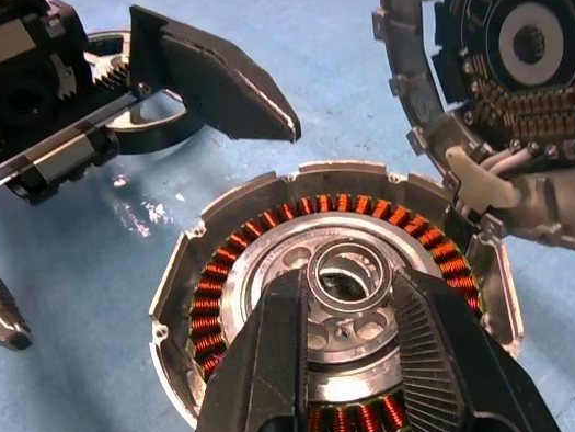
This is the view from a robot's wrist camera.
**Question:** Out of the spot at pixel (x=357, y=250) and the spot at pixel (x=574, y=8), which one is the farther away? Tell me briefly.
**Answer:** It would be the spot at pixel (x=357, y=250).

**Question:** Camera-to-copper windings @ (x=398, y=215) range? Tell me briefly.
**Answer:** Roughly 13.6 cm.

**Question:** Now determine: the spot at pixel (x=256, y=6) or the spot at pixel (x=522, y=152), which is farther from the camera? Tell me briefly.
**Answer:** The farther one is the spot at pixel (x=256, y=6).

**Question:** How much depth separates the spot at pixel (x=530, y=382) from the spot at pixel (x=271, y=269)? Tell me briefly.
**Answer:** Close to 6.3 cm.

